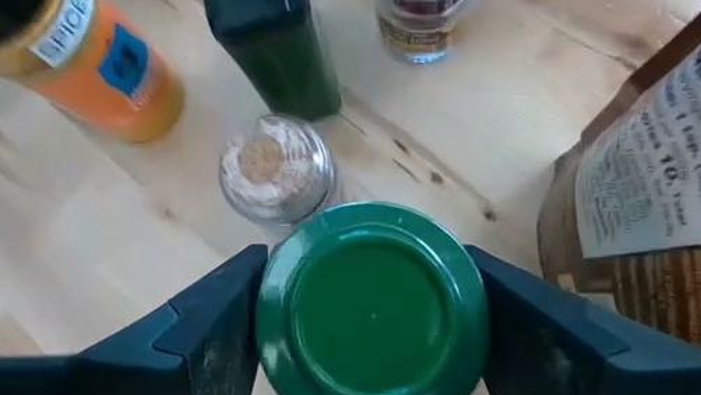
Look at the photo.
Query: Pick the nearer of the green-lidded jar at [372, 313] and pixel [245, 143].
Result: the green-lidded jar at [372, 313]
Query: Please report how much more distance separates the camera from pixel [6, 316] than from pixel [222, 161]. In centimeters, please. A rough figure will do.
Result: approximately 6 centimeters
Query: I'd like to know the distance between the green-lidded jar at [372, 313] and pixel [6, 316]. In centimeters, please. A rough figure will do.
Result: approximately 21 centimeters
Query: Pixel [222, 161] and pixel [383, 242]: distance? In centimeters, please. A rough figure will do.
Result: approximately 8 centimeters
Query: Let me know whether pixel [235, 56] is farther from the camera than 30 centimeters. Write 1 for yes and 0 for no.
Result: 0
